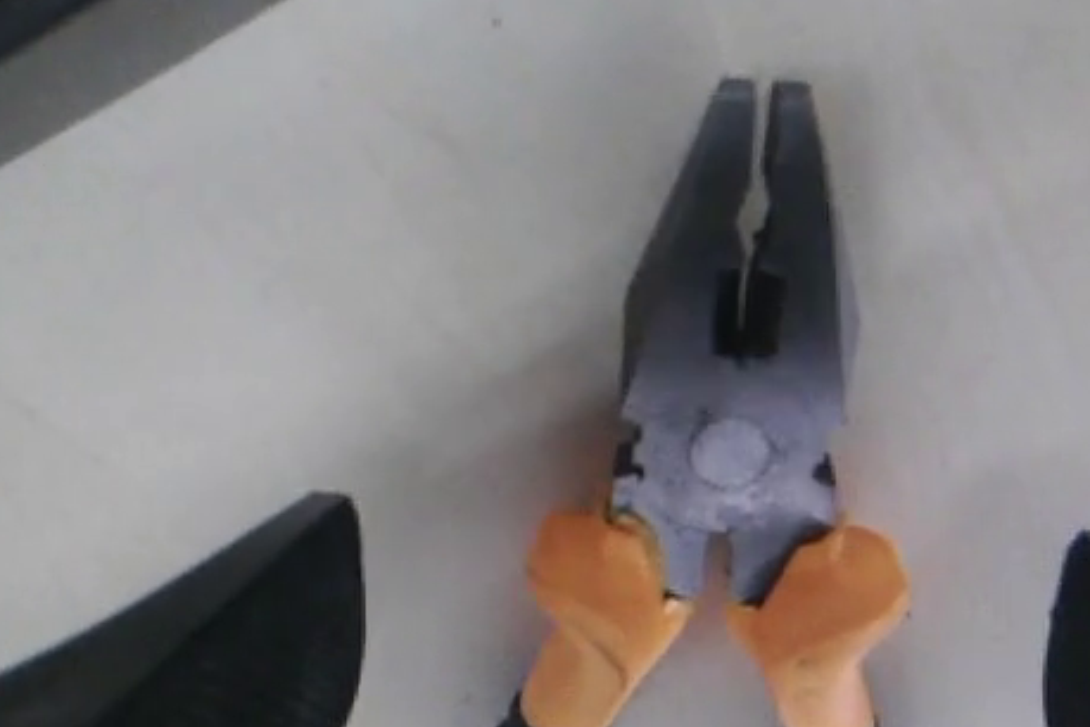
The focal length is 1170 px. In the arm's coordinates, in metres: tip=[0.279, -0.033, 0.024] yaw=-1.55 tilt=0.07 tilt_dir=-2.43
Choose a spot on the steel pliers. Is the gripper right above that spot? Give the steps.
Steel pliers: pixel (737, 381)
Going straight down, the gripper lands at: (691, 534)
Error right in the picture ≈ 0.004 m
Error up in the picture ≈ 0.020 m
Picture right, in the arm's axes = (cos(yaw), sin(yaw)) = (cos(-1.55), sin(-1.55)) = (0.021, -1.000)
Picture up, in the arm's axes = (-sin(yaw), cos(yaw)) = (1.000, 0.021)
Move = error right × picture right + error up × picture up = 0.004 × (0.021, -1.000) + 0.020 × (1.000, 0.021) = (0.020, -0.004) m
New position = tip + move = (0.279, -0.033) + (0.020, -0.004) = (0.299, -0.037) m
Length of the move = √(0.020² + (-0.004)²) = 0.02040 m
Lined up (within 0.02 m)? 0.02040 ≥ 0.02, so no
